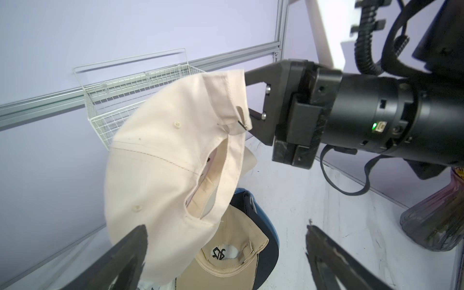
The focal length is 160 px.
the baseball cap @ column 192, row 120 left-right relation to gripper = left
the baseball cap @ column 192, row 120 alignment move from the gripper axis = 3 cm left / 4 cm up
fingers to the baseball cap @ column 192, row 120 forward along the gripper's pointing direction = 9 cm
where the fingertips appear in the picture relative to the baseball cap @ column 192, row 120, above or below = below
